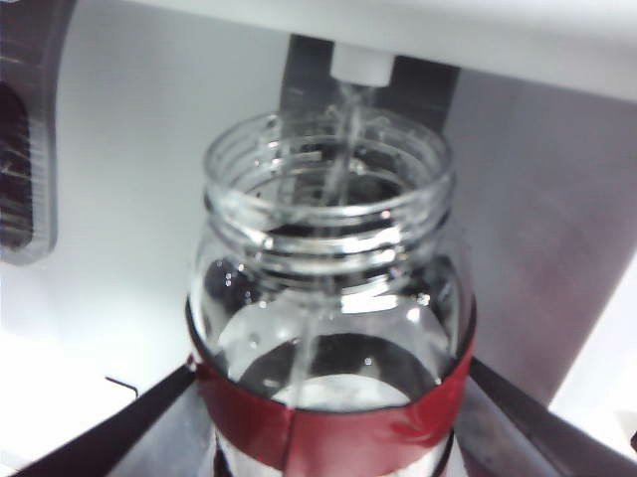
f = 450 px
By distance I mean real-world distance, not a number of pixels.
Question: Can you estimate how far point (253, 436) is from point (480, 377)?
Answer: 0.042 m

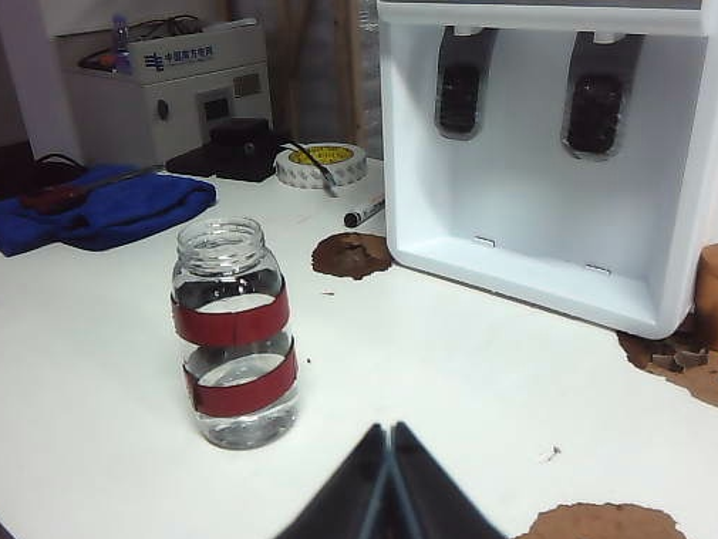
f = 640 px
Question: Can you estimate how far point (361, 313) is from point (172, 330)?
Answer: 0.150 m

